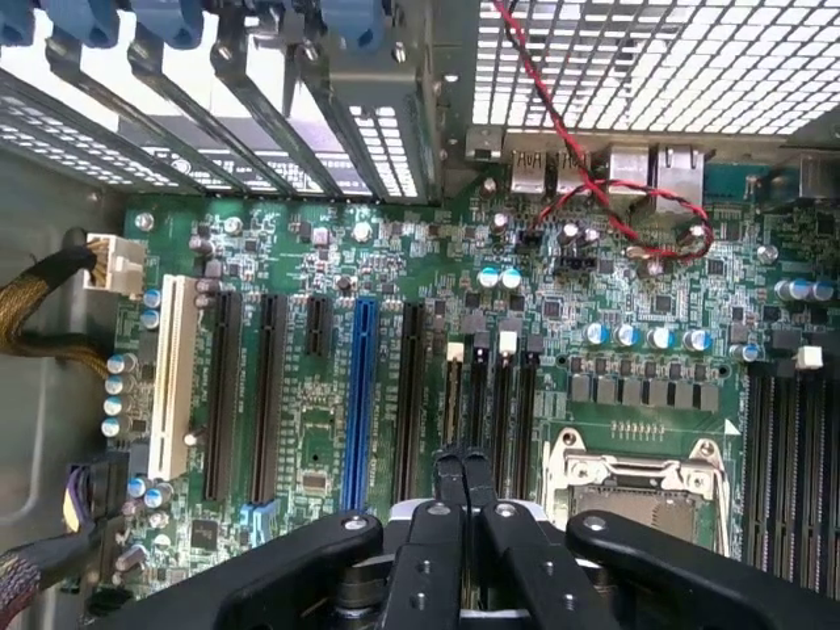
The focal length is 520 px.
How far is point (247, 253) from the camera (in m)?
0.229
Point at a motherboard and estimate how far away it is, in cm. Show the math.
Position in the image: (307, 344)
Edges: (108, 389), (824, 369)
Apparent span = √((824 − 108)² + (389 − 369)²) = 716 px
Physical span ≈ 29.1 cm
Depth = focal length × physical span ÷ apparent span = 520 × 29.1 ÷ 716 = 21.1 cm
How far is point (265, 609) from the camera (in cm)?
8.3
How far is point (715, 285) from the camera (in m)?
0.213
